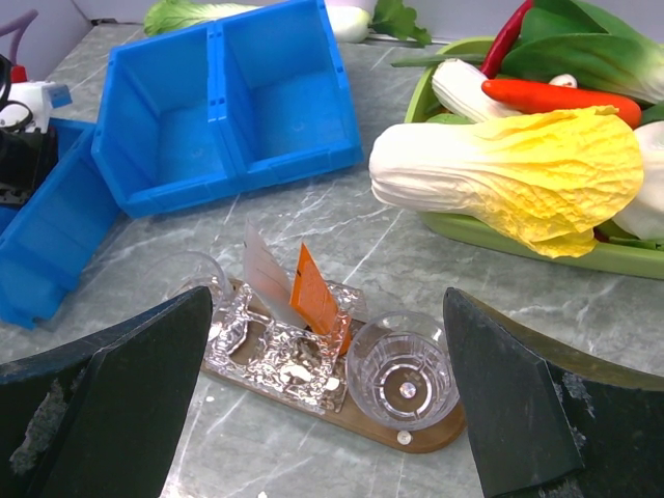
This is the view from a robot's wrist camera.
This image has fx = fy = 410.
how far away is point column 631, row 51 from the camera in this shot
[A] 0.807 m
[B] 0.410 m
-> B
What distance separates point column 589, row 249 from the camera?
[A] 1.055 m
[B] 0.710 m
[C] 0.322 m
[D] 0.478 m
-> C
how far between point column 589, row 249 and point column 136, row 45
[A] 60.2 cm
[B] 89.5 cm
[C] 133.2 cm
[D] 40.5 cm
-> A
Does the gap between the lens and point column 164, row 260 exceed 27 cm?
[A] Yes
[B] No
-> A
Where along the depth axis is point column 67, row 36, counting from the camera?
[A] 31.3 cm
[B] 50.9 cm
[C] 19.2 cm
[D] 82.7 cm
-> D
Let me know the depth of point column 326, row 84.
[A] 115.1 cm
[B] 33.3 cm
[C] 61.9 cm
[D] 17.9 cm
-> C
